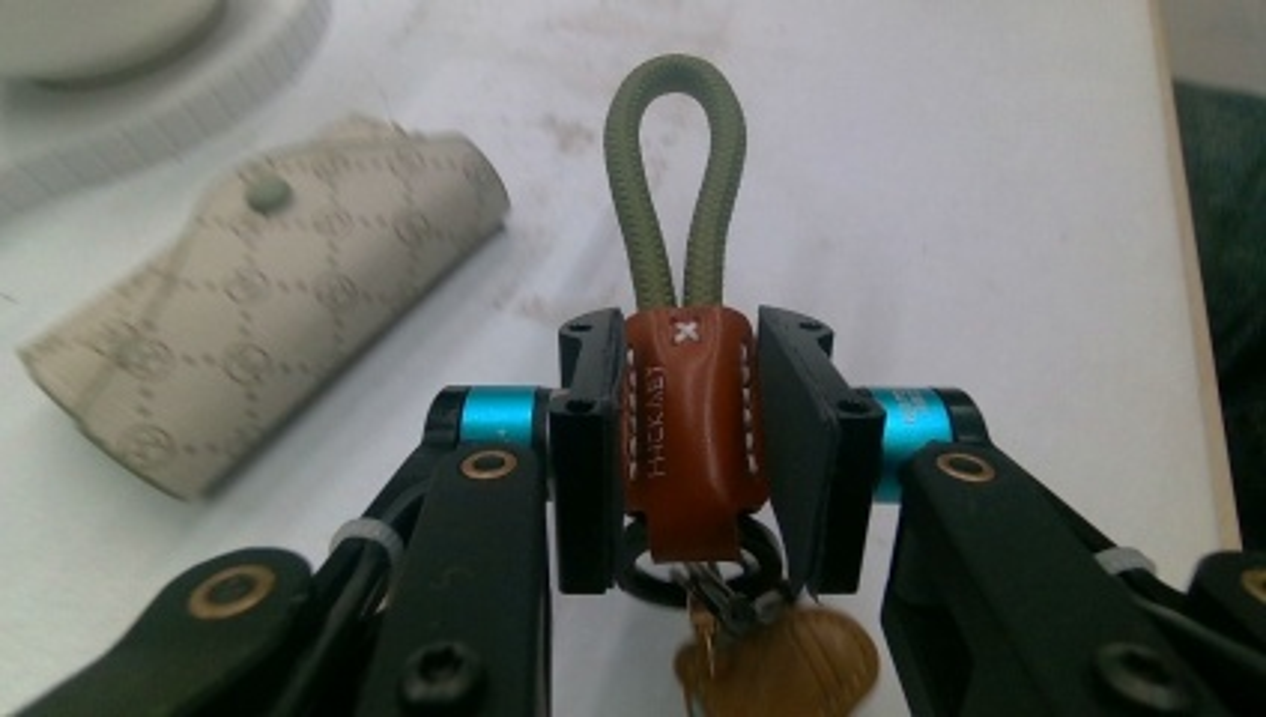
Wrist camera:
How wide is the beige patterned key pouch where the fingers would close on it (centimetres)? 5.2cm.
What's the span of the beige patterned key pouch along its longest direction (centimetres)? 10.2cm.
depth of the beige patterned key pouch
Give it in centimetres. 14.3cm.
